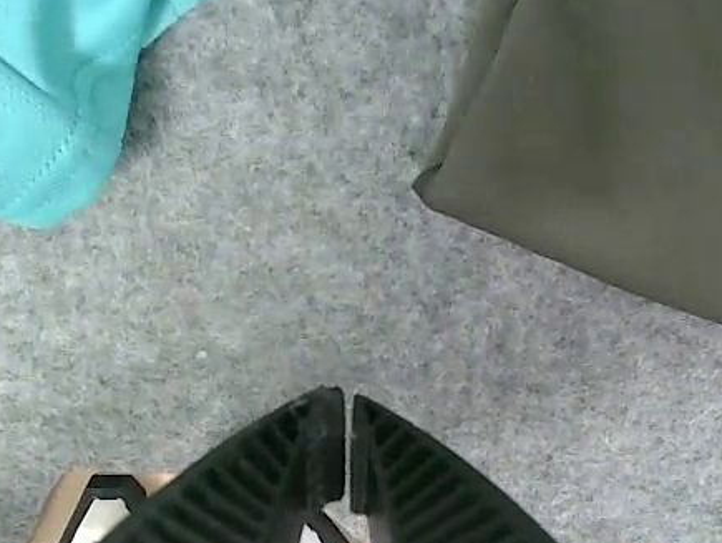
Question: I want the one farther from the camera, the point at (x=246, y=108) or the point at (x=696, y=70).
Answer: The point at (x=246, y=108)

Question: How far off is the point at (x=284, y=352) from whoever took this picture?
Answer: 8.9 inches

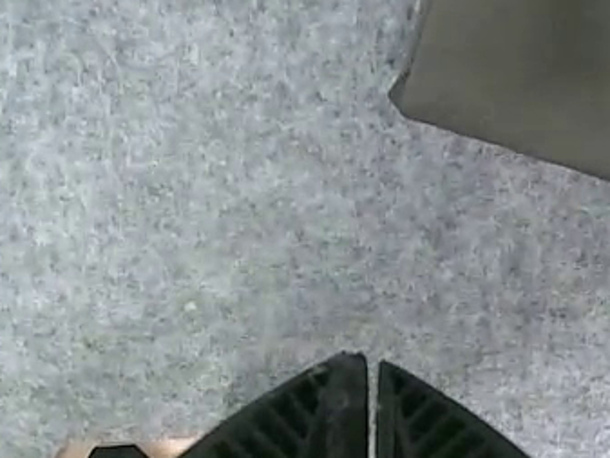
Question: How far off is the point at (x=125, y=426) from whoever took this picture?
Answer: 9.9 inches

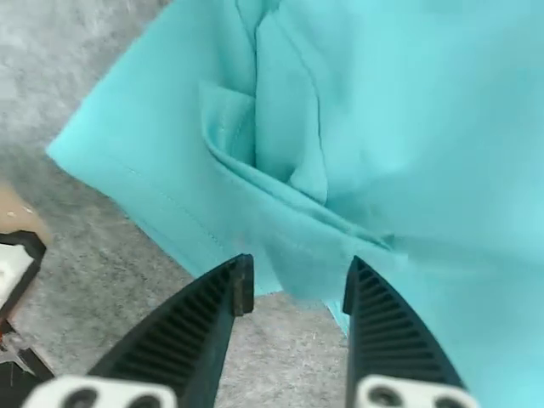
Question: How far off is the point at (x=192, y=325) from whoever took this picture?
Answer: 3.8 inches

